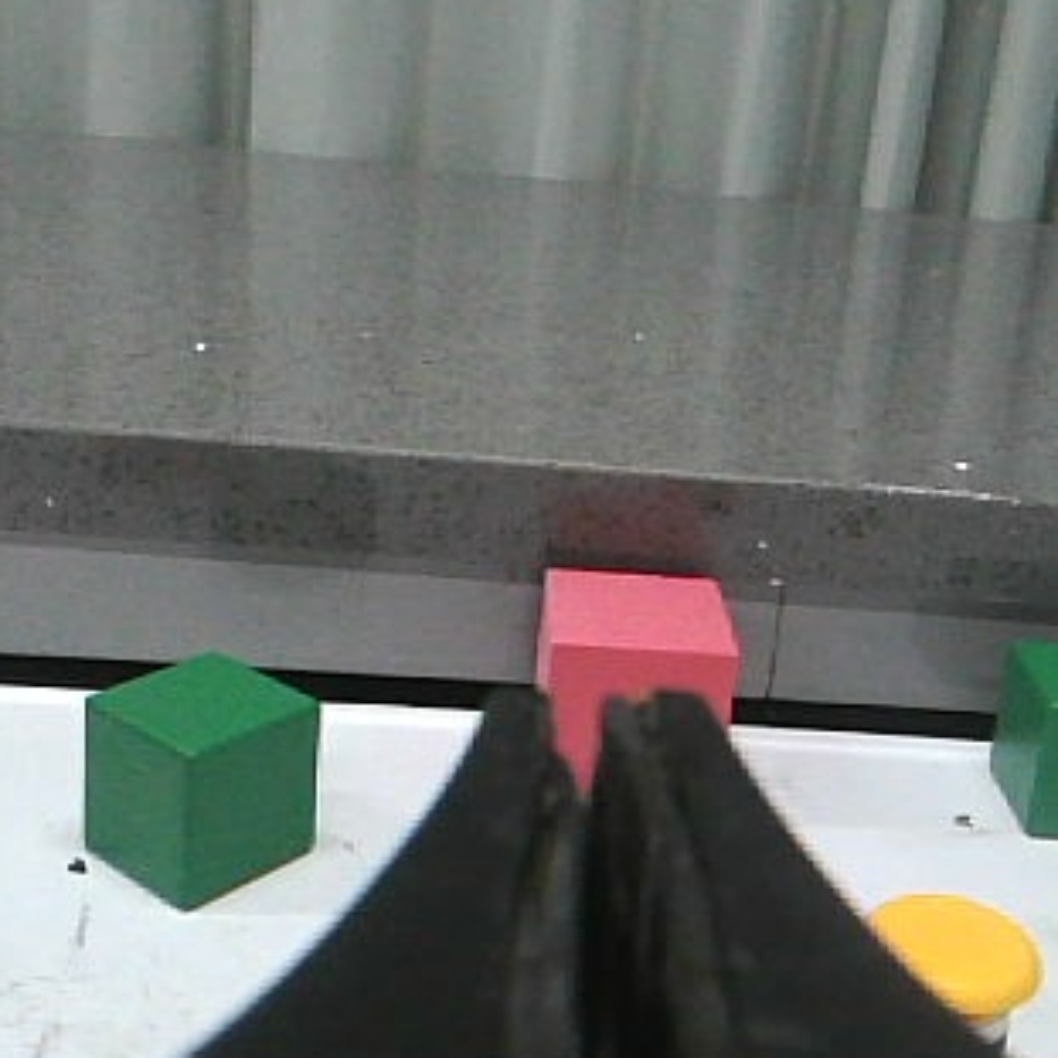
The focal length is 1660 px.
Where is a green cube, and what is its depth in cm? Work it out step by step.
Pixel: (199, 753)
Edges: (202, 658), (202, 903)
Size in pixels = 903 - 658 = 245 px
Physical size ≈ 7.1 cm
Depth = focal length × physical size / size in pixels = 1660 × 7.1 / 245 = 48.1 cm
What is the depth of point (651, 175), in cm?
121.5
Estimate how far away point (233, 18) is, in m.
1.19
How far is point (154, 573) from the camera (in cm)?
57.7
